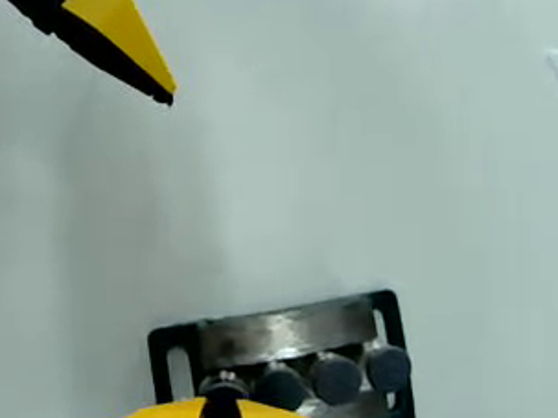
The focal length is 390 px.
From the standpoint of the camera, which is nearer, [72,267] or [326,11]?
[72,267]

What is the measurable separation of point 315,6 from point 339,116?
10.5 centimetres

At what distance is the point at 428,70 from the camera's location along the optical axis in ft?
0.897

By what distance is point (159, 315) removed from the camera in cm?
19.7

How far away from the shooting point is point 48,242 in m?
0.200

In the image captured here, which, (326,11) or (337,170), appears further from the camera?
(326,11)

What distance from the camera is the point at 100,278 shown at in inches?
7.82

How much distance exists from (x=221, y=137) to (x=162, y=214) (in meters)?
0.060

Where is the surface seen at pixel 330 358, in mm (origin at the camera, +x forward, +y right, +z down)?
(144, 21, 57)

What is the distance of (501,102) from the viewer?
10.87 inches

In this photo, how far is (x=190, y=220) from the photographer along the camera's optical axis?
0.216 meters

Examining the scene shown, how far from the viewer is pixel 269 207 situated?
22.4 centimetres

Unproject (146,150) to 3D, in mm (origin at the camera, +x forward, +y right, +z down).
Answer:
(225, -79, -36)

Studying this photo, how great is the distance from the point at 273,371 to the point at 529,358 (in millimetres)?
197

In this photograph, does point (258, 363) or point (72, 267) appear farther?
point (72, 267)

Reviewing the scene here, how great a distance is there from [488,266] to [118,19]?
246mm

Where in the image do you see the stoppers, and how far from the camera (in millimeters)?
(336, 376), 139 millimeters

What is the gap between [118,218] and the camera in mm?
211
